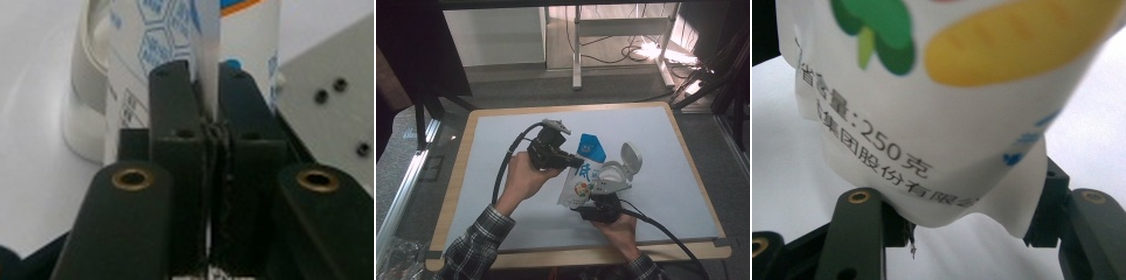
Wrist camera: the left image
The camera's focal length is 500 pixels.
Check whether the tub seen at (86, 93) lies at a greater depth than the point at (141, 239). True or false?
true
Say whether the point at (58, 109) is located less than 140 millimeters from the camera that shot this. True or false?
false
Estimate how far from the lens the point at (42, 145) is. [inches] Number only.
11.2
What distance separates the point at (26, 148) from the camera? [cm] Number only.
28.1
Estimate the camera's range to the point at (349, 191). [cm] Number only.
7.7
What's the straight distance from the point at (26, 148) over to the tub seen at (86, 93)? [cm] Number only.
8.2
